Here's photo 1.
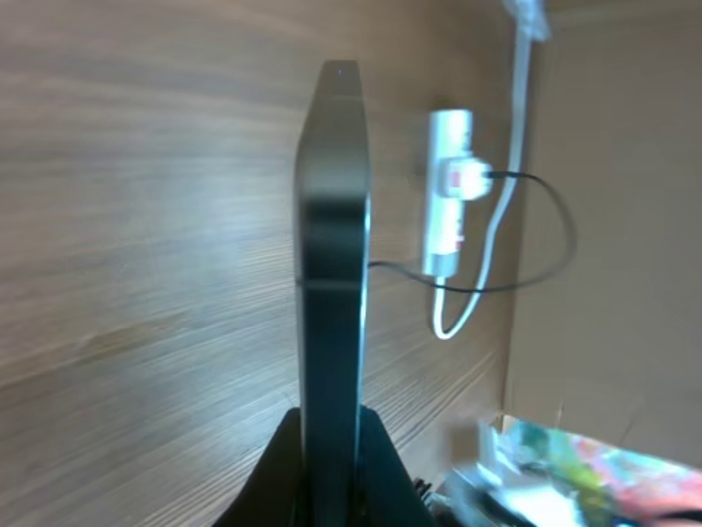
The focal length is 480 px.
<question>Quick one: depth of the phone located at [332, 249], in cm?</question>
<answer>5.7 centimetres</answer>
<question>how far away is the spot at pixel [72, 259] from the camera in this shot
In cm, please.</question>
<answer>25.3 centimetres</answer>
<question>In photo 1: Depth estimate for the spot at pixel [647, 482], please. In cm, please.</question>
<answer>219.6 centimetres</answer>
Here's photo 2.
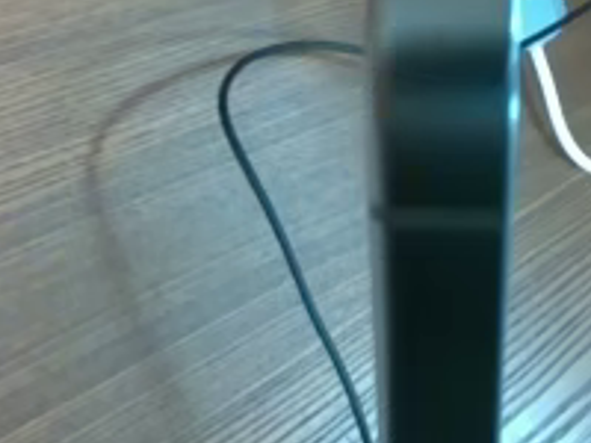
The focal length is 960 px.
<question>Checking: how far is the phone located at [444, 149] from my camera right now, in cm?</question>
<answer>5.5 centimetres</answer>
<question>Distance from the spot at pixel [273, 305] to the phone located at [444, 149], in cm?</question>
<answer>41.0 centimetres</answer>
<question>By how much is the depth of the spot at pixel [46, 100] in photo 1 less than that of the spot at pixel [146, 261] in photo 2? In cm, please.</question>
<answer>19.7 centimetres</answer>
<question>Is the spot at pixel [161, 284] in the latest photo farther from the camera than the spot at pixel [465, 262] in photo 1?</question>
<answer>no</answer>
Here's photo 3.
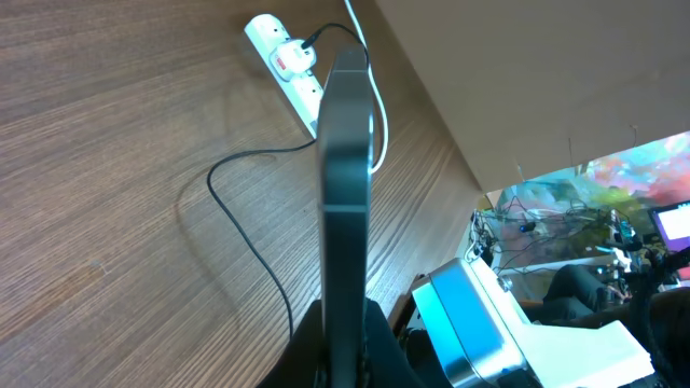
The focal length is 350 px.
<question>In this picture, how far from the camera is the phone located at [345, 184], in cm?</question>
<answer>5.6 centimetres</answer>
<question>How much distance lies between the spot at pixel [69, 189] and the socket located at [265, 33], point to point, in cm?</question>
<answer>33.9 centimetres</answer>
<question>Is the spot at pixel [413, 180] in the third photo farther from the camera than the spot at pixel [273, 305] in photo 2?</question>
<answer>yes</answer>
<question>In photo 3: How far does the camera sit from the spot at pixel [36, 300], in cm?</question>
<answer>29.5 centimetres</answer>
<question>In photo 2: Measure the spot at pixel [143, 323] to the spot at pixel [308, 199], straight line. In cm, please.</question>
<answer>10.5 centimetres</answer>
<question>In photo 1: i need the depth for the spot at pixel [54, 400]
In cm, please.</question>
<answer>25.4 centimetres</answer>
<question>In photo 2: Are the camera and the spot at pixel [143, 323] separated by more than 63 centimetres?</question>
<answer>no</answer>
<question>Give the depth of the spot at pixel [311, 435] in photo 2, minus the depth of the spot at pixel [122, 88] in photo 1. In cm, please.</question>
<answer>20.7 centimetres</answer>
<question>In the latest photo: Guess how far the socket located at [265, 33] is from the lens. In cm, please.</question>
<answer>52.5 centimetres</answer>
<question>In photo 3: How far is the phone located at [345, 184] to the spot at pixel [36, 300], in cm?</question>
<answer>36.9 centimetres</answer>
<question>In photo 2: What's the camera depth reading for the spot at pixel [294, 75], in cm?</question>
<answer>48.0 centimetres</answer>
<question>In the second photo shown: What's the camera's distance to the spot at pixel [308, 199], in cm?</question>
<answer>48.0 centimetres</answer>
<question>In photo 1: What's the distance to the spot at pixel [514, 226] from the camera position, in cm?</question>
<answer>89.7 centimetres</answer>
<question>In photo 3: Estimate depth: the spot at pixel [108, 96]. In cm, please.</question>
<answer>37.5 centimetres</answer>
